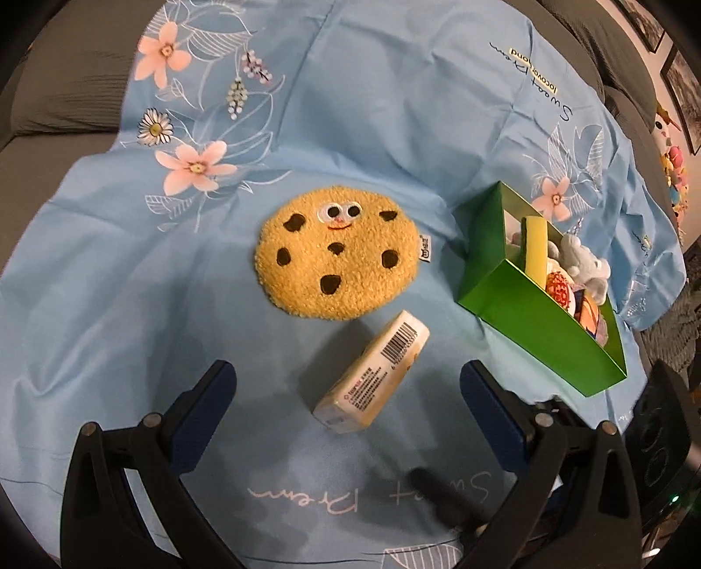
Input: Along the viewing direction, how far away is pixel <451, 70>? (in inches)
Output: About 9.0 inches from the camera.
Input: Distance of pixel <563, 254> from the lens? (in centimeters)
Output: I'd say 28.7 centimeters.
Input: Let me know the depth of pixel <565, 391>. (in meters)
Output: The depth is 0.234 meters.
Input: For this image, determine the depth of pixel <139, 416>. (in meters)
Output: About 0.109 meters.
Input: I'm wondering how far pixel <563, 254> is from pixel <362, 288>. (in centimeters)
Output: Somewhere around 31.4 centimeters.
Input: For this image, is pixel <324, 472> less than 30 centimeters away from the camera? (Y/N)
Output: Y
